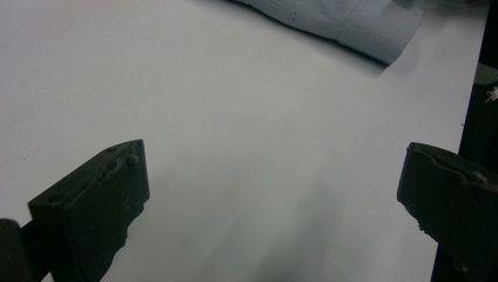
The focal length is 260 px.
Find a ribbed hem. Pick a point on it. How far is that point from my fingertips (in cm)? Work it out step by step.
Where the fingertips would meet: pixel (270, 158), depth ≈ 11.4 cm
Ribbed hem: pixel (381, 25), depth ≈ 22.4 cm
Forward = object depth − fingertip depth = 22.4 − 11.4 = 11.0 cm
Right of the fingertips ≈ 10.7 cm
Down from the fingertips ≈ -11.0 cm
Total distance = √(forward² + right² + down²) = √(11.0² + 10.7² + (-11.0)²) = 18.9 cm
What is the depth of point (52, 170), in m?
0.15
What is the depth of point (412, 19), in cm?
22.1
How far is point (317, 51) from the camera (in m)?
0.25
